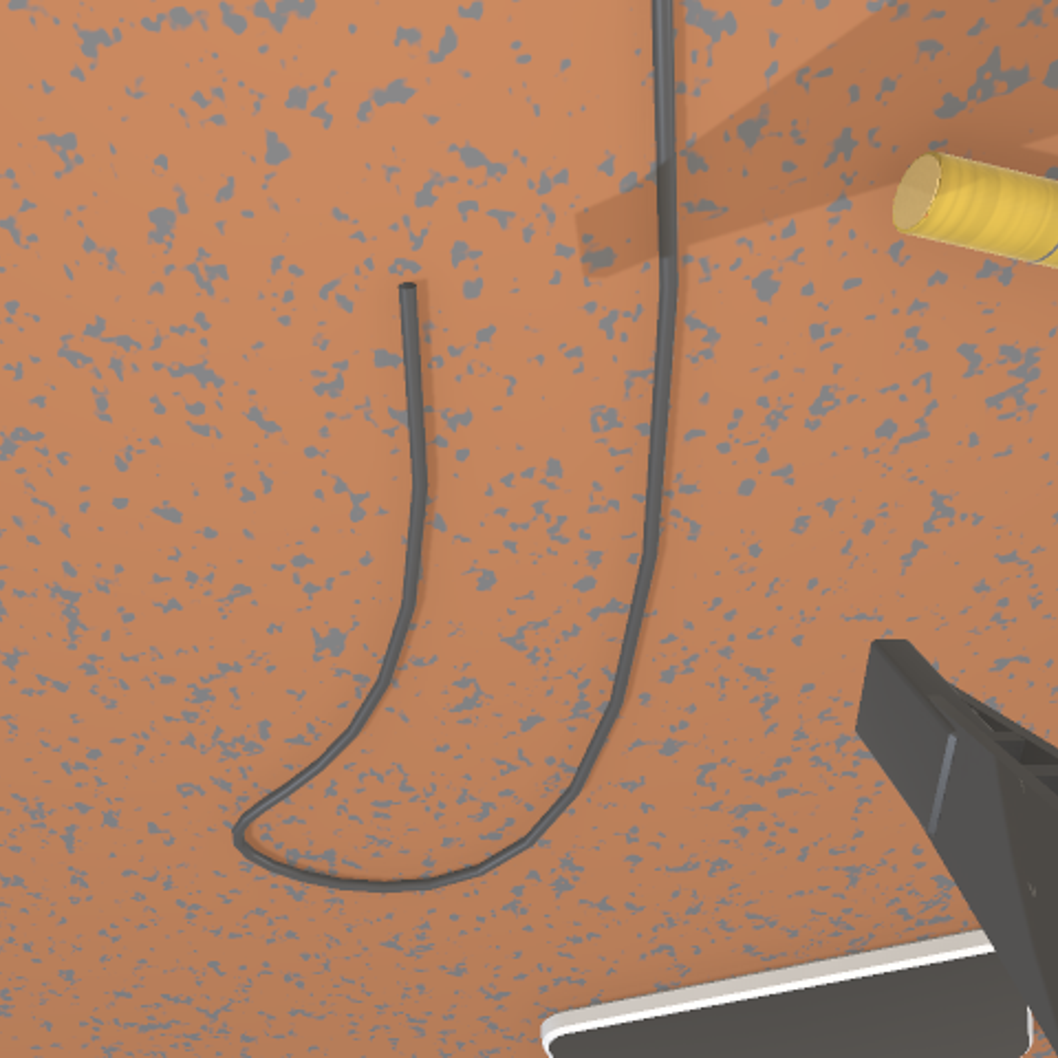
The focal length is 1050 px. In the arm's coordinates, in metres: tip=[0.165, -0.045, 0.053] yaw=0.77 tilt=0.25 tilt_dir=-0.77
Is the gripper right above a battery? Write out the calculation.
Battery: at (1006, 212)
Going straight down, the gripper lands at: (409, 327)
Gap right in the image: about 0.104 m
Gap up in the image: about 0.026 m
Image right, in the arm's axes = (cos(yaw), sin(yaw)) = (cos(0.77), sin(0.77)) = (0.718, 0.696)
Image up, in the arm's axes = (-sin(yaw), cos(yaw)) = (-0.696, 0.718)
Move = gap right * image right + gap up * image up = 0.104 * (0.718, 0.696) + 0.026 * (-0.696, 0.718) = (0.057, 0.091) m
Target = tip + move = (0.165, -0.045) + (0.057, 0.091) = (0.222, 0.046) m
Length of the move = sqrt(0.057^2 + 0.091^2) = 0.107 m
Lined up (within 0.02 m)? 0.107 >= 0.02, so no
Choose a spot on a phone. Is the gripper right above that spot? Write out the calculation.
Phone: at (818, 1010)
Going straight down, the gripper lands at: (409, 327)
Gap right in the image: about 0.134 m
Gap up in the image: about -0.244 m
Image right, in the arm's axes = (cos(yaw), sin(yaw)) = (cos(0.77), sin(0.77)) = (0.718, 0.696)
Image up, in the arm's axes = (-sin(yaw), cos(yaw)) = (-0.696, 0.718)
Move = gap right * image right + gap up * image up = 0.134 * (0.718, 0.696) + (-0.244) * (-0.696, 0.718) = (0.266, -0.082) m
Target = tip + move = (0.165, -0.045) + (0.266, -0.082) = (0.431, -0.127) m
Length of the move = sqrt(0.266^2 + (-0.082)^2) = 0.278 m
Lined up (within 0.02 m)? 0.278 >= 0.02, so no
